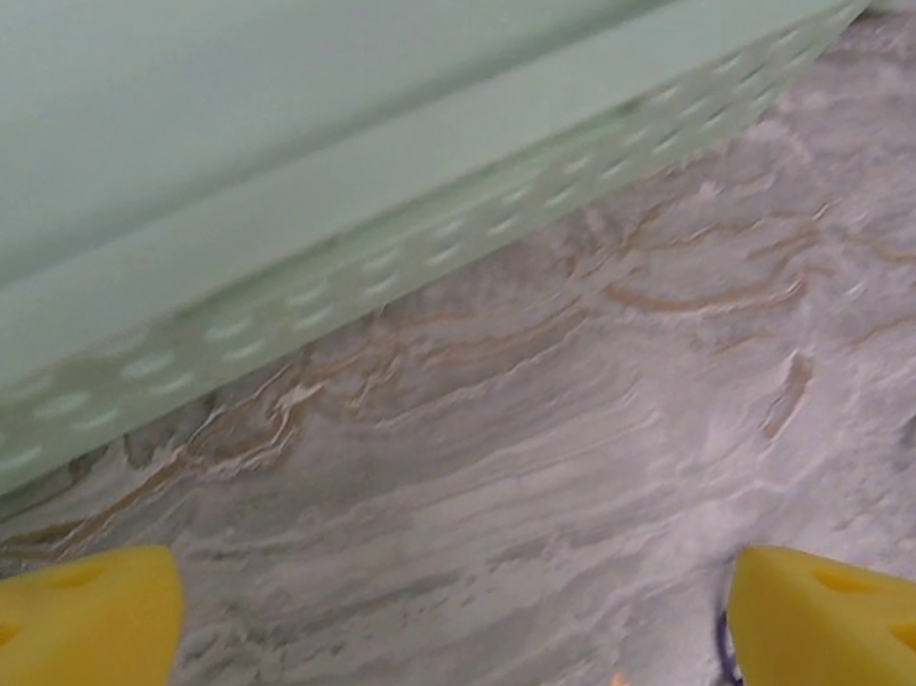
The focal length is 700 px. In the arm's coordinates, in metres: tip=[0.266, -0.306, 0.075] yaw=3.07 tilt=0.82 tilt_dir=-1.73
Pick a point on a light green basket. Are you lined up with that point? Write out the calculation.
Light green basket: pixel (88, 277)
Where the gripper would land, going straight down: (427, 589)
Error right in the image ≈ -0.042 m
Error up in the image ≈ 0.030 m
Image right, in the arm's axes = (cos(yaw), sin(yaw)) = (cos(3.07), sin(3.07)) = (-0.997, 0.072)
Image up, in the arm's axes = (-sin(yaw), cos(yaw)) = (-0.072, -0.997)
Move = error right × image right + error up × image up = -0.042 × (-0.997, 0.072) + 0.030 × (-0.072, -0.997) = (0.040, -0.033) m
New position = tip + move = (0.266, -0.306) + (0.040, -0.033) = (0.306, -0.339) m
Length of the move = √(0.040² + (-0.033)²) = 0.052 m
Lined up (within 0.02 m)? 0.052 ≥ 0.02, so no
